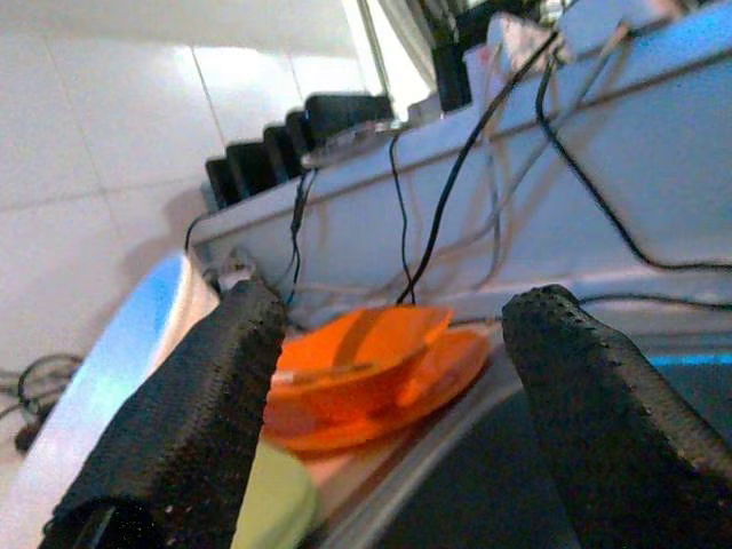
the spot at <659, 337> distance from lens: 37 cm
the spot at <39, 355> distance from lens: 72 cm
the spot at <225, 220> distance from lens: 81 cm
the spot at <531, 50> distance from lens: 44 cm
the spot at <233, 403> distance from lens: 7 cm
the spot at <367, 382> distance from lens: 34 cm
